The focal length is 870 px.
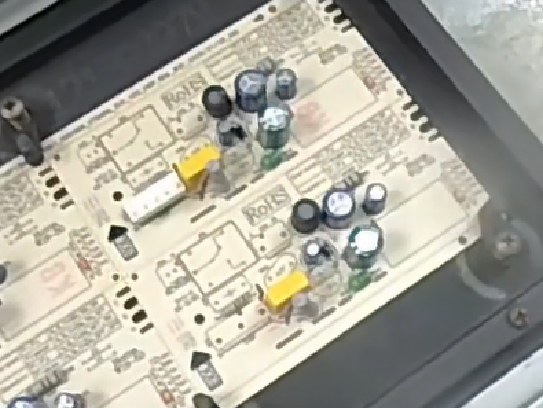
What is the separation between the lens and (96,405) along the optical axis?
0.256m

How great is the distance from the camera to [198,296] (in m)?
0.266

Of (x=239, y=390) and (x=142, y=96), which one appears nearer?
(x=239, y=390)

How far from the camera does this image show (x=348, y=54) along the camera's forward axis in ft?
0.951

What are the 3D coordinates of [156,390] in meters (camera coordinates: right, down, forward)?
(-0.034, 0.055, 0.258)

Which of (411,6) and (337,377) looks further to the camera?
(411,6)

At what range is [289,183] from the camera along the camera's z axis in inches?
10.88

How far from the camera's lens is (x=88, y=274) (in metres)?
0.268

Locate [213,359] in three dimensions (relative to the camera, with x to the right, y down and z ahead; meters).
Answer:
(-0.017, 0.046, 0.260)

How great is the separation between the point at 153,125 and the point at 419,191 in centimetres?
8.8

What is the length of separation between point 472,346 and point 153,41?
0.143 m

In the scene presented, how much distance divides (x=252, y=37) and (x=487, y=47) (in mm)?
159

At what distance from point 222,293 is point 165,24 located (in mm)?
95

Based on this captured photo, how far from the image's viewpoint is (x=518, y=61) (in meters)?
0.407

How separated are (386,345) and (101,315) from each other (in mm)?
86

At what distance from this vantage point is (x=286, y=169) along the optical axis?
0.277m

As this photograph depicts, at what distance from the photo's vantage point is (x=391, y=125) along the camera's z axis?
282 millimetres

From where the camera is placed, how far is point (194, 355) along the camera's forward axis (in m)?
0.260

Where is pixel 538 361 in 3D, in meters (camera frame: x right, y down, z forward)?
(0.077, 0.046, 0.254)

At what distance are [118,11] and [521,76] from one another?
0.201m
